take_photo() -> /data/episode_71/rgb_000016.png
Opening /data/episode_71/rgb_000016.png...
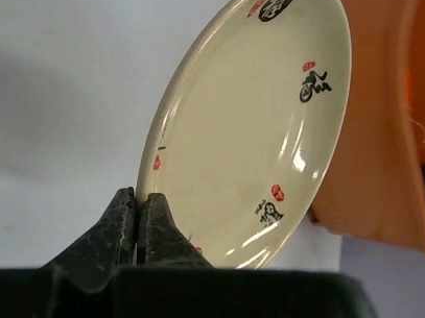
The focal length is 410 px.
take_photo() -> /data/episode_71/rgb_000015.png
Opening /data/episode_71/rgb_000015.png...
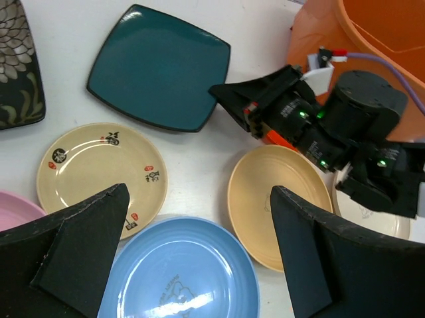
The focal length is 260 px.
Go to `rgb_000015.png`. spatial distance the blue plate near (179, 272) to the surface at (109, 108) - 24 centimeters.
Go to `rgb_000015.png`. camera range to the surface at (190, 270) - 34 centimeters.
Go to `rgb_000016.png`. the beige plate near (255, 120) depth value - 21 centimeters.
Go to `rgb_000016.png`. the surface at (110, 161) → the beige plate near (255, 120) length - 16 centimeters.
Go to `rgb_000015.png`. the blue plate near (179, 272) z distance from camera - 33 centimeters.
